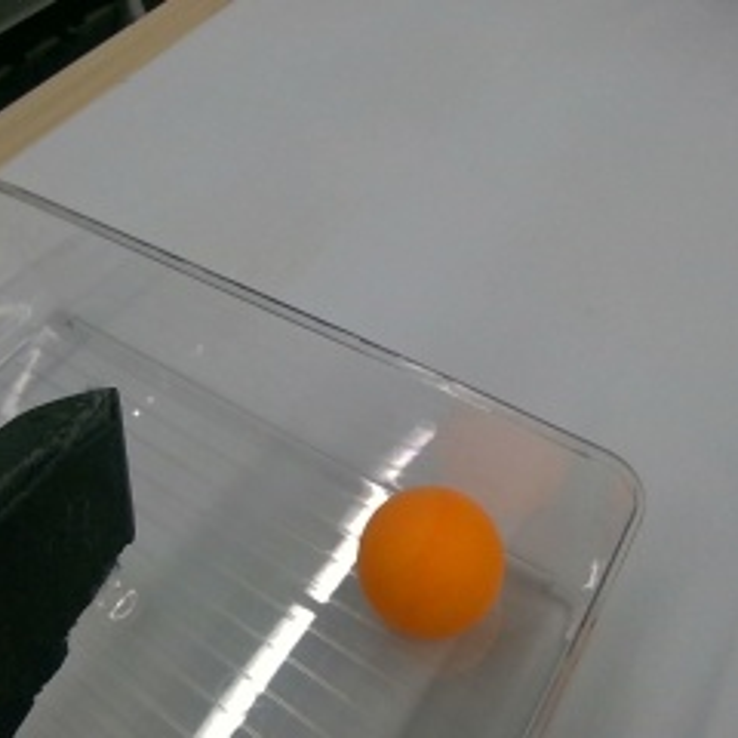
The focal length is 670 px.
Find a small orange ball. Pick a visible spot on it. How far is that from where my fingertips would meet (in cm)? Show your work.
Where the fingertips would meet: at (453, 413), depth ≈ 11.4 cm
Small orange ball: at (432, 561), depth ≈ 17.2 cm
Forward = object depth - fingertip depth = 17.2 - 11.4 = 5.8 cm
Right of the fingertips ≈ -0.1 cm
Down from the fingertips ≈ 4.2 cm
Total distance = √(forward² + right² + down²) = √(5.8² + (-0.1)² + 4.2²) = 7.2 cm
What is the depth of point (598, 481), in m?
0.146
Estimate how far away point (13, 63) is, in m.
1.987
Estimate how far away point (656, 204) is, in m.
0.301
